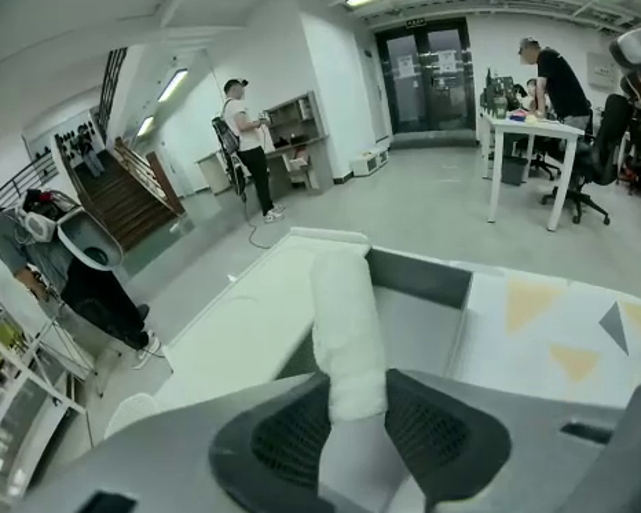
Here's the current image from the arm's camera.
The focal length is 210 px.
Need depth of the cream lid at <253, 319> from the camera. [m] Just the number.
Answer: 0.21
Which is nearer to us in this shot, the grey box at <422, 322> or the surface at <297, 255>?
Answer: grey box at <422, 322>
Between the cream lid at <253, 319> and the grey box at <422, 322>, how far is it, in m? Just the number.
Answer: 0.19
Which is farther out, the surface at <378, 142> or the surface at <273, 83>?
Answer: surface at <378, 142>
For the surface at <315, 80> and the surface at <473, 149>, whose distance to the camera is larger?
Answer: surface at <473, 149>
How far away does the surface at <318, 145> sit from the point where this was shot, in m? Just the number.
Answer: 2.65
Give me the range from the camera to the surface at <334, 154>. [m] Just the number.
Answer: 2.79
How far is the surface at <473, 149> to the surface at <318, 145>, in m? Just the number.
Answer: 3.03
